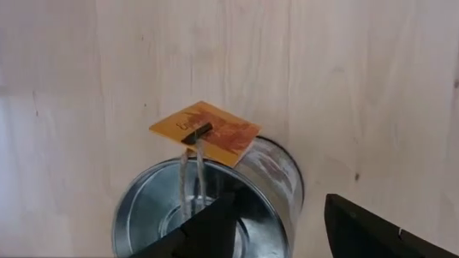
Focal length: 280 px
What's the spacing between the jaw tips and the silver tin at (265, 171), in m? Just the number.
0.019
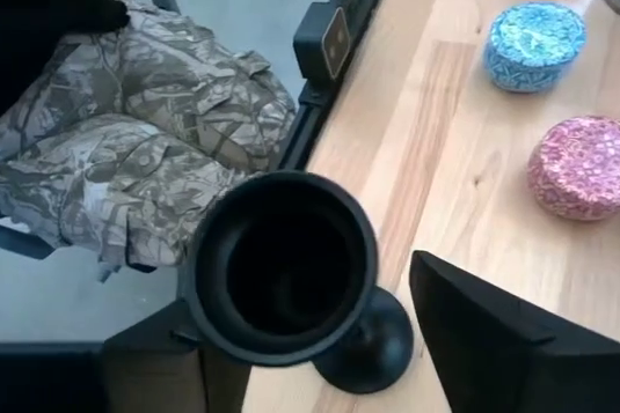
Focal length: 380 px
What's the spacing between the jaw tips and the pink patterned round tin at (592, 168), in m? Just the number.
0.199
